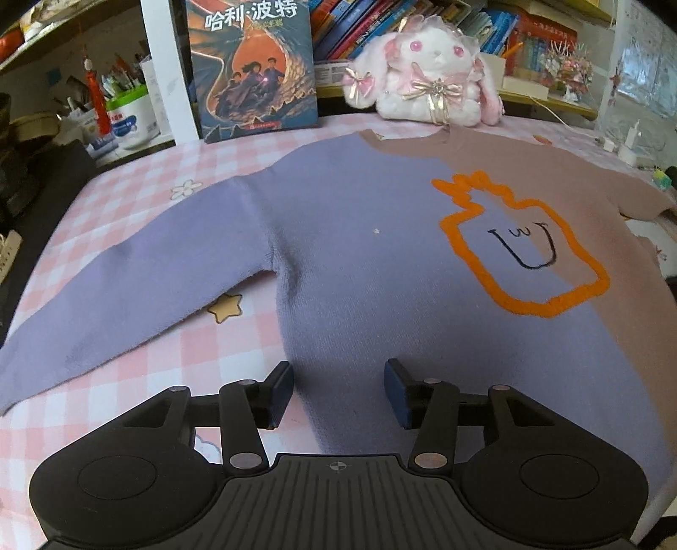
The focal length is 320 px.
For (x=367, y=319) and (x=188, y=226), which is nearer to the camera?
(x=367, y=319)

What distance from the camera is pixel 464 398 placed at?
3.67 inches

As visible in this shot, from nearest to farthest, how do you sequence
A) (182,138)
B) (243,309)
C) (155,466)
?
1. (155,466)
2. (243,309)
3. (182,138)

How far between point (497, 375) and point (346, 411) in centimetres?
8.4

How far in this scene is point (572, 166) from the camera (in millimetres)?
305

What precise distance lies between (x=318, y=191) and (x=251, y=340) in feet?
0.490

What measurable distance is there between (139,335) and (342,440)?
14.9 cm

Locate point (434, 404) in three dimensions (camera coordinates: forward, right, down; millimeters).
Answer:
(86, 28, 33)

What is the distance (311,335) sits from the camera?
0.176 metres

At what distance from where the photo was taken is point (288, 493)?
0.164ft

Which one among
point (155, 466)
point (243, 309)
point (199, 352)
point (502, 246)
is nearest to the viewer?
point (155, 466)

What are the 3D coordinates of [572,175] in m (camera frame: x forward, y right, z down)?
(0.295, 0.292, -0.145)

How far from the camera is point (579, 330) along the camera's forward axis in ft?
0.536

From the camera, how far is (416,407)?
10.0 cm

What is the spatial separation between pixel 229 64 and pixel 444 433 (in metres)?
0.452

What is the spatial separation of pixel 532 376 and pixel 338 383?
0.361ft

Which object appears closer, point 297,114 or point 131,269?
point 131,269

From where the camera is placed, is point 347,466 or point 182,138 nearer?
point 347,466

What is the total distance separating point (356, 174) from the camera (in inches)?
11.27

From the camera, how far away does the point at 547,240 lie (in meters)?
0.227

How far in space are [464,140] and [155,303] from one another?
38.3cm

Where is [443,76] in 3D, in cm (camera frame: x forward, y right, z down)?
(34.7, 14.5, -29.8)

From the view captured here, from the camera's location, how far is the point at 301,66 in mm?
333
